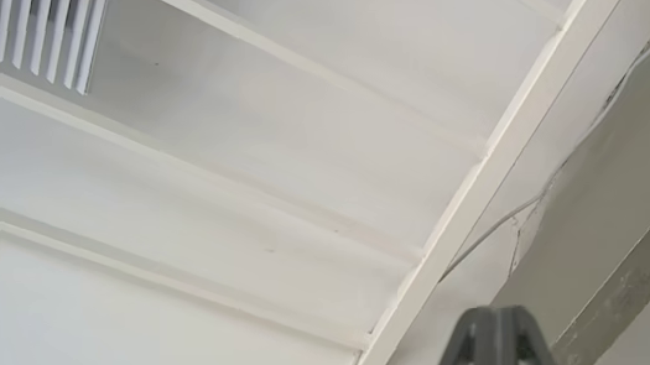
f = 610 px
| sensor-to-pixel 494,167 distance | 78.3 centimeters |
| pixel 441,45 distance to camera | 97.7 centimeters |
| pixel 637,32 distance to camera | 86.1 centimeters |
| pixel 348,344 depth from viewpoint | 96.4 centimeters |
